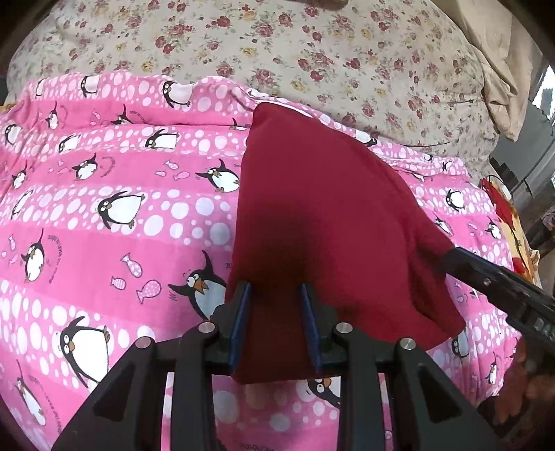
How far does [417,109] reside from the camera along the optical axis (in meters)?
0.342

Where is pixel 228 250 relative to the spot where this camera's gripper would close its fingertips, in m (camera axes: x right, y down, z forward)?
(-0.041, -0.020, 0.044)

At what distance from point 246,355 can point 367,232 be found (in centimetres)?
11.8

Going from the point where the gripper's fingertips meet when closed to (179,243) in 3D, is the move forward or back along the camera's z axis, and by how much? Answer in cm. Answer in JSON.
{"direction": "forward", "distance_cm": 3.3}

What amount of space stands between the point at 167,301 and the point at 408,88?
558 mm

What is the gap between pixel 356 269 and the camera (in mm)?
133

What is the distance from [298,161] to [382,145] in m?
0.263

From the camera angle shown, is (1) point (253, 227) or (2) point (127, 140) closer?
(1) point (253, 227)

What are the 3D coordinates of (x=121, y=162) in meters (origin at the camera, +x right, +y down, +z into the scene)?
(-0.198, -0.089, 0.207)

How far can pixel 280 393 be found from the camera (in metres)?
0.114

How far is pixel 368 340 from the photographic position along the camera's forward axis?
0.221ft

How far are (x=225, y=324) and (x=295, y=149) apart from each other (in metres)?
0.146

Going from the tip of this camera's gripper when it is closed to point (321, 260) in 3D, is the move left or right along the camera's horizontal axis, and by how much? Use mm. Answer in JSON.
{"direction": "right", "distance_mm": 27}

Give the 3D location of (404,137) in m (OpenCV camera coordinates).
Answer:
(0.256, -0.192, 0.345)

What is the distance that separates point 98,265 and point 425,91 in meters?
0.655

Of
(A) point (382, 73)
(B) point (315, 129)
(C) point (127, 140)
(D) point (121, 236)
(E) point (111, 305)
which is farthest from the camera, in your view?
(A) point (382, 73)

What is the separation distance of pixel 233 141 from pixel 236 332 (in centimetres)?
26.5

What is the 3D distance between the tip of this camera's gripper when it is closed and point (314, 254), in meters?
0.031

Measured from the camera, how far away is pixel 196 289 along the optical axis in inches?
5.70

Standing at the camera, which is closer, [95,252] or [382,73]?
[95,252]

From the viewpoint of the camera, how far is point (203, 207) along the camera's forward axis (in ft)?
0.640

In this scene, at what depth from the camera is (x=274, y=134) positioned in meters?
0.180

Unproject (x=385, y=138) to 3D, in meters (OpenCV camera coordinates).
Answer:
(0.202, -0.176, 0.337)

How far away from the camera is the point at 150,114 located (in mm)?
245

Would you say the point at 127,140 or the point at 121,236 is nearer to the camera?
the point at 121,236

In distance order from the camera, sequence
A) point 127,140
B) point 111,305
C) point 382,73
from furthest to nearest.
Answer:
point 382,73 > point 127,140 > point 111,305

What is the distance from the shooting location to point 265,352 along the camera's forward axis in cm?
10.3
